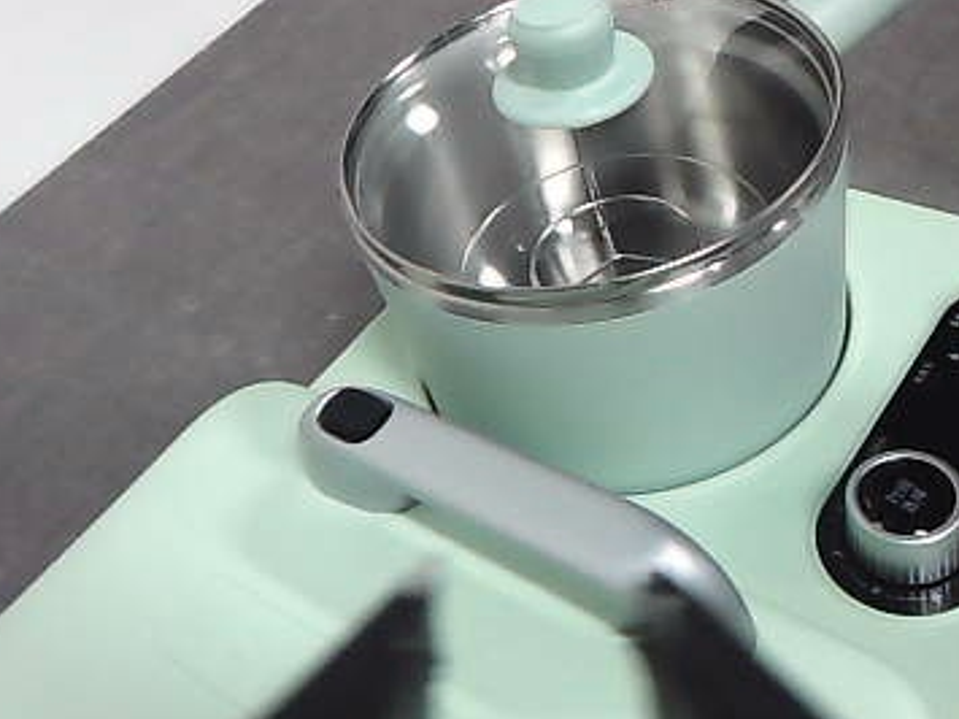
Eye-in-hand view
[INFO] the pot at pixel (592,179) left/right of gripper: right
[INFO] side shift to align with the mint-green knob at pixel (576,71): right 10 millimeters
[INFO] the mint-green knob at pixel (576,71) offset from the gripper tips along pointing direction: 249 millimeters
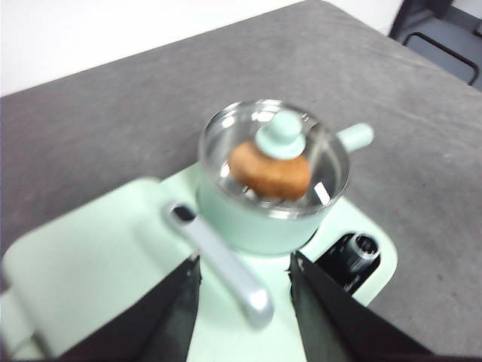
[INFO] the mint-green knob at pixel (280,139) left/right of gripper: right
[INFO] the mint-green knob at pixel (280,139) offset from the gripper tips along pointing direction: 213 millimeters
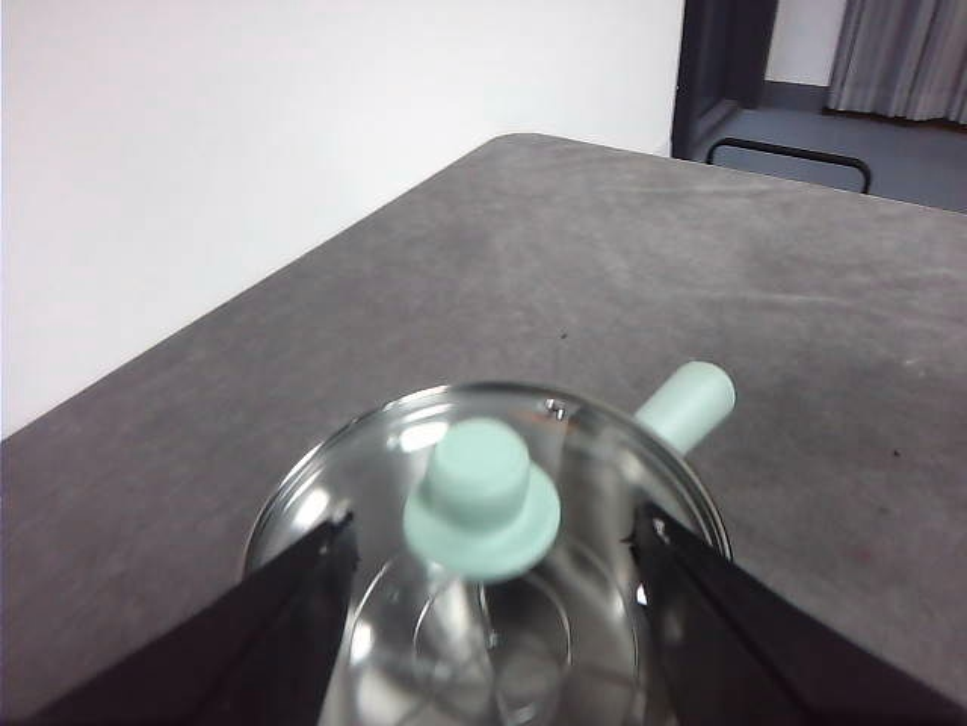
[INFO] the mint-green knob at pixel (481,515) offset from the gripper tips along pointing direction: 68 millimeters
